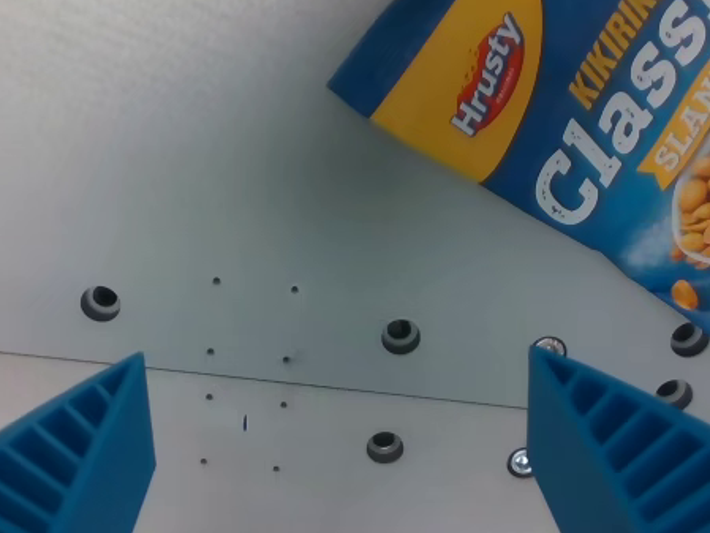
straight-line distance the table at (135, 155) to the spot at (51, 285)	0.076 metres.
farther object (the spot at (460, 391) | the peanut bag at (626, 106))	The spot at (460, 391).
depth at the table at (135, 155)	0.424 metres.
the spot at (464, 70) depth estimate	0.386 metres.
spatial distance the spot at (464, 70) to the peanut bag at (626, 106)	0.070 metres.
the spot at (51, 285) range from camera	0.445 metres.
